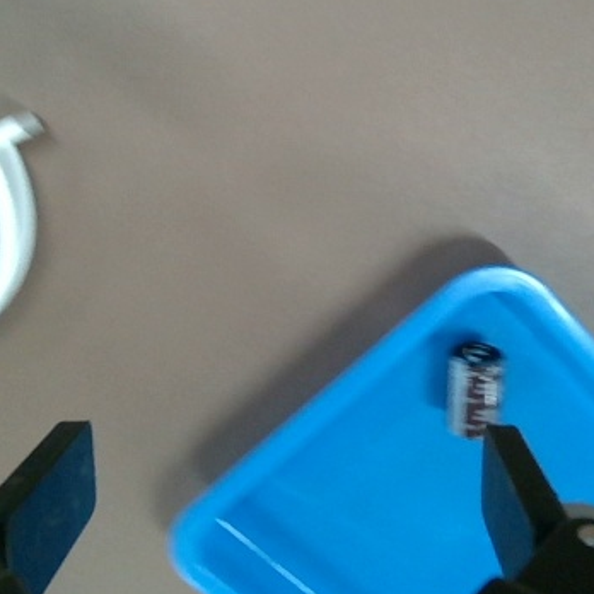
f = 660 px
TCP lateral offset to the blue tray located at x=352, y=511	2.4 centimeters to the right
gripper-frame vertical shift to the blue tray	14.2 centimeters down
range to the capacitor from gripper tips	20.9 centimeters
